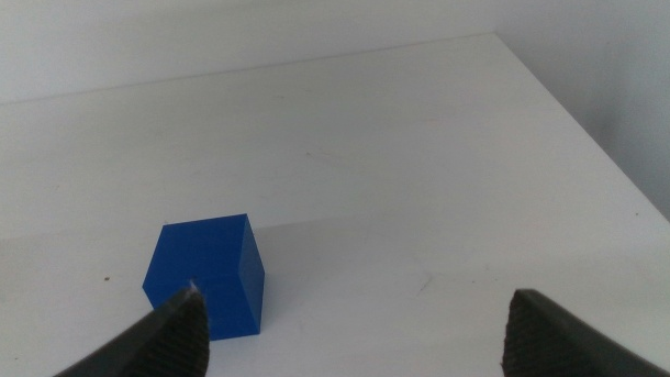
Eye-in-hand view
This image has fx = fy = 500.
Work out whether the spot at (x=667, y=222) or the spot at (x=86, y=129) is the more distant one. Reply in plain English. Of the pair the spot at (x=667, y=222) and the spot at (x=86, y=129), the one farther out is the spot at (x=86, y=129).
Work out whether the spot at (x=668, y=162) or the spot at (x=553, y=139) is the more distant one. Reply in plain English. Of the pair the spot at (x=668, y=162) and the spot at (x=553, y=139), the one farther out is the spot at (x=668, y=162).
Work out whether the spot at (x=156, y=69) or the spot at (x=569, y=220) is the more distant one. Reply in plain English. Of the pair the spot at (x=156, y=69) and the spot at (x=569, y=220), the one farther out is the spot at (x=156, y=69).
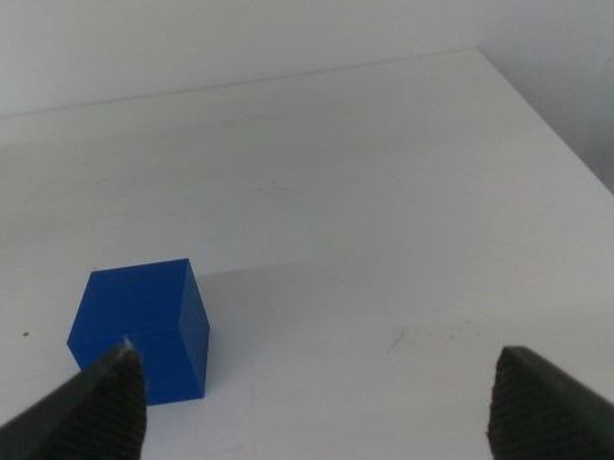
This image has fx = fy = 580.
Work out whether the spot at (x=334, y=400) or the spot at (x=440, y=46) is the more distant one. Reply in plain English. Of the pair the spot at (x=334, y=400) and the spot at (x=440, y=46), the one farther out is the spot at (x=440, y=46).
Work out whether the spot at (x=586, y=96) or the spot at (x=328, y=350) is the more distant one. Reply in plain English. Of the pair the spot at (x=586, y=96) and the spot at (x=328, y=350), the one farther out is the spot at (x=586, y=96).
